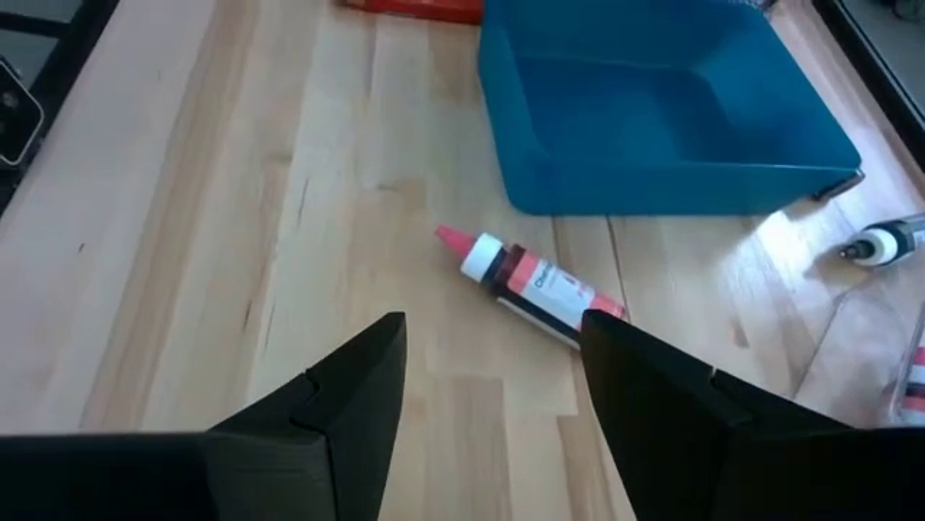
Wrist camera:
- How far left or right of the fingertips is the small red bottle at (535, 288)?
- Right 1.2 in
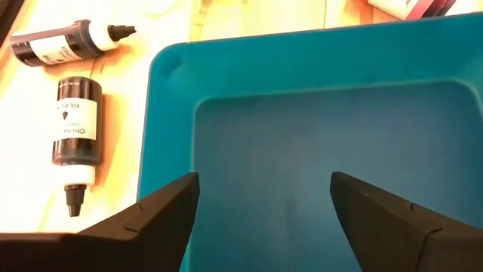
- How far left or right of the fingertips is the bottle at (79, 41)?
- Left 6.7 in
